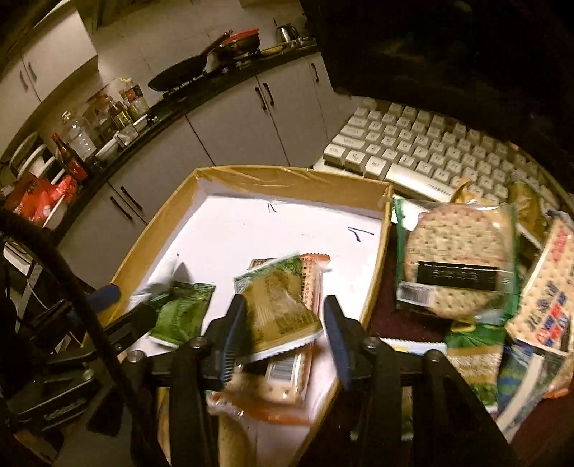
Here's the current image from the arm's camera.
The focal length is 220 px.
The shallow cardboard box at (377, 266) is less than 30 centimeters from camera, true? yes
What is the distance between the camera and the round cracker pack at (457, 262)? 10.3 centimeters
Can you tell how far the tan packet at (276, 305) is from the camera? 12.2 centimeters
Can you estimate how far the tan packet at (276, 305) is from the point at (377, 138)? 19.0 centimeters
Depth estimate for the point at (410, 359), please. 7.1 centimeters
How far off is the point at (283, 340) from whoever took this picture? 10.7 centimeters
